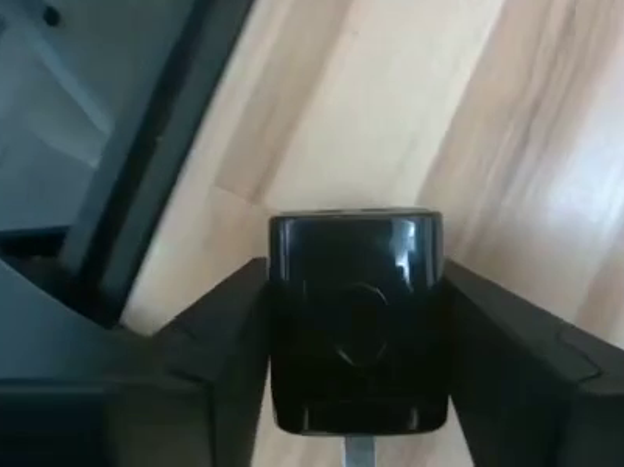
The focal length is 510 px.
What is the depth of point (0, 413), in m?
0.036
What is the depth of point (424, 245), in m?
0.089
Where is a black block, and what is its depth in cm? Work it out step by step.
Pixel: (357, 323)
Endpoints: (360, 212), (360, 435)
Size in pixels = 435 - 212 = 223 px
Real size ≈ 4.0 cm
Depth = focal length × real size / size in pixels = 510 × 4.0 / 223 = 9.1 cm
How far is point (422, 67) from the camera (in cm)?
11.9
